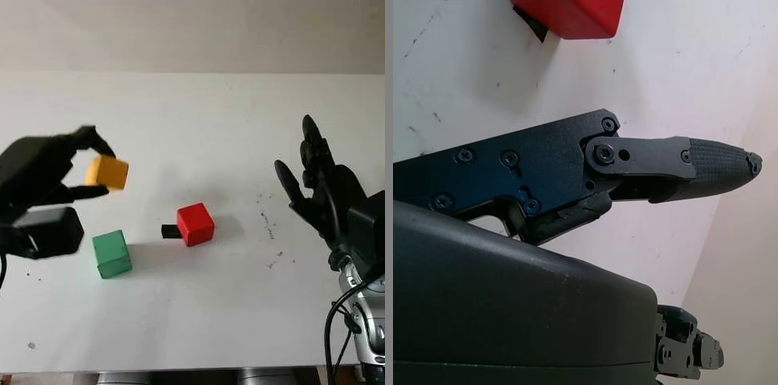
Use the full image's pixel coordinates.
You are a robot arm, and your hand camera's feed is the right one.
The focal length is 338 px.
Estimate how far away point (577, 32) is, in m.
0.220
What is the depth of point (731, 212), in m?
0.662
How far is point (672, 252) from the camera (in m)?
0.530
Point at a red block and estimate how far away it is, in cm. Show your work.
Location: (573, 16)
Edge pixels: (525, 20), (619, 20)
Apparent size = 619 - 525 = 94 px
Real size ≈ 5.9 cm
Distance = focal length * real size / apparent size = 338 * 5.9 / 94 = 21.2 cm
